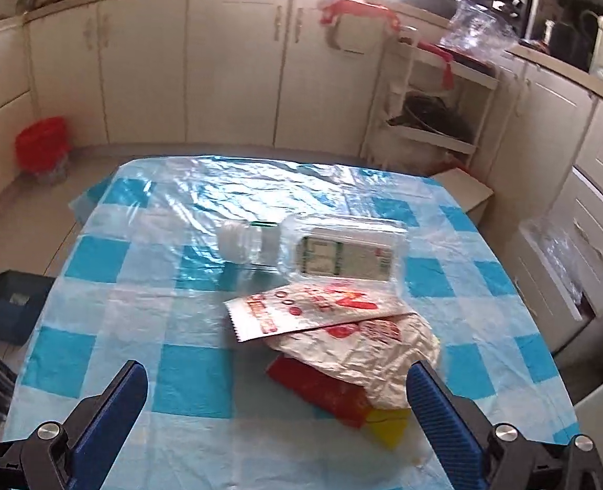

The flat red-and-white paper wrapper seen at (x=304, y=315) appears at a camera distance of 22.3 centimeters.
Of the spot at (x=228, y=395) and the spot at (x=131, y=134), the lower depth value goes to the spot at (x=228, y=395).
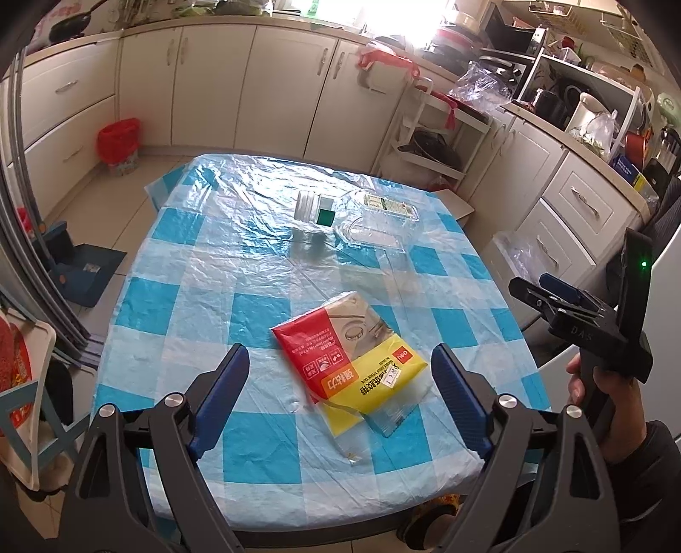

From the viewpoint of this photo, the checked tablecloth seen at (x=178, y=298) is 21.1 centimeters away.
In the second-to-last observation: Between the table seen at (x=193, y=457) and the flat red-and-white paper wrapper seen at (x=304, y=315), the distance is 12.3 centimeters.
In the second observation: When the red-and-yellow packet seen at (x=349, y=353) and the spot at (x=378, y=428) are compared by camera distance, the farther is the red-and-yellow packet seen at (x=349, y=353).
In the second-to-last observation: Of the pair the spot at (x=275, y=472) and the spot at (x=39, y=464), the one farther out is the spot at (x=275, y=472).
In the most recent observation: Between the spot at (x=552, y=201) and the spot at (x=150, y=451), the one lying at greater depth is the spot at (x=552, y=201).
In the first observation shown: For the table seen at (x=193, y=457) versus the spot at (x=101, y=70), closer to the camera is the table seen at (x=193, y=457).
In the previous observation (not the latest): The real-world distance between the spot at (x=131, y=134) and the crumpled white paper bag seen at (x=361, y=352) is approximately 136.9 centimeters.
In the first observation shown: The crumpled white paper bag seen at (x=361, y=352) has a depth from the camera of 19.7 centimeters.
